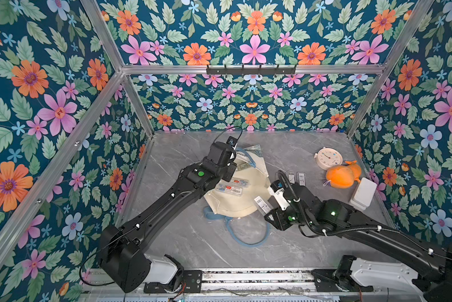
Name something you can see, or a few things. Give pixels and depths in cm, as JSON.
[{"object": "pink round alarm clock", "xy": [325, 158], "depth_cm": 108.1}, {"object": "black hook rail", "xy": [242, 71], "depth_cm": 93.5}]
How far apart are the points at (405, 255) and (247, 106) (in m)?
0.893
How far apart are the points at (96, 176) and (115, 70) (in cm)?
47.5
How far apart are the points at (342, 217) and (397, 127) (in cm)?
64.2
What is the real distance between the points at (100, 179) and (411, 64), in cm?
133.2
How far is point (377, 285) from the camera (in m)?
0.583
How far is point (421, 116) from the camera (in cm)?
78.6
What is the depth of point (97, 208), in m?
0.840
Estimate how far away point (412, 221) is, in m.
0.846
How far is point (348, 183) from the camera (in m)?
0.937
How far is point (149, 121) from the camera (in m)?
1.215
